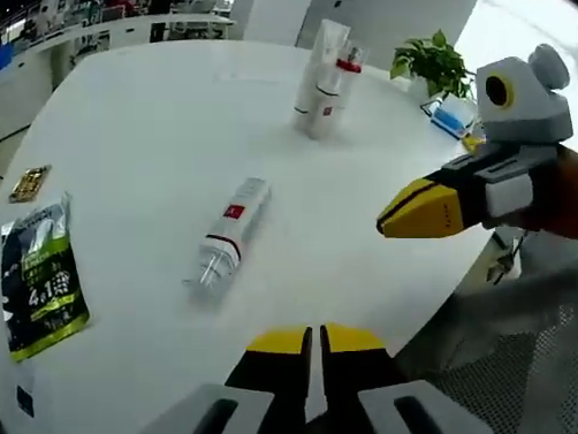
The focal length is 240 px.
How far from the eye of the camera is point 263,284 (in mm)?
192

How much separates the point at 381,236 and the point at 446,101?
0.78 m

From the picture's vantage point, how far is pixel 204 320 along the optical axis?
0.522 ft

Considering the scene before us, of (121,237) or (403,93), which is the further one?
(403,93)

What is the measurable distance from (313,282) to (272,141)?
21.6 centimetres

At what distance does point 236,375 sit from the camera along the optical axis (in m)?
0.07

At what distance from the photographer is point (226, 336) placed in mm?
156

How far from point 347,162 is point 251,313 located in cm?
26.3

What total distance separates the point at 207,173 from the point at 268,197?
7.5cm

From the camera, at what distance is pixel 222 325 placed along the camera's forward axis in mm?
161

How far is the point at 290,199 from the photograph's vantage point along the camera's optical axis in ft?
0.88

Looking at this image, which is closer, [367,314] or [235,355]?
[235,355]

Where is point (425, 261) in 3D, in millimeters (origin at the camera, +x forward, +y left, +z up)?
(257, -163, -55)

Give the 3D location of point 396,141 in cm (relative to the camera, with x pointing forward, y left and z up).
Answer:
(48.3, -23.6, 16.9)

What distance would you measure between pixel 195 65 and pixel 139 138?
15.06 inches

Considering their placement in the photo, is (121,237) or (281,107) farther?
(281,107)

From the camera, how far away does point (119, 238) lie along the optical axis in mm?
176

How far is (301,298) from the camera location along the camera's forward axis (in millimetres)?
192

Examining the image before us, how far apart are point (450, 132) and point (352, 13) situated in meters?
2.87

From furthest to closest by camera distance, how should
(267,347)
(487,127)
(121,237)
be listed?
(121,237) → (487,127) → (267,347)

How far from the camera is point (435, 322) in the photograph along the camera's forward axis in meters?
0.21

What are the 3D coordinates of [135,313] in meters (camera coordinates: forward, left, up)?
(0.143, 0.115, -0.070)

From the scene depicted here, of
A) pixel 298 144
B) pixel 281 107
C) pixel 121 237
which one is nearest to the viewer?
pixel 121 237
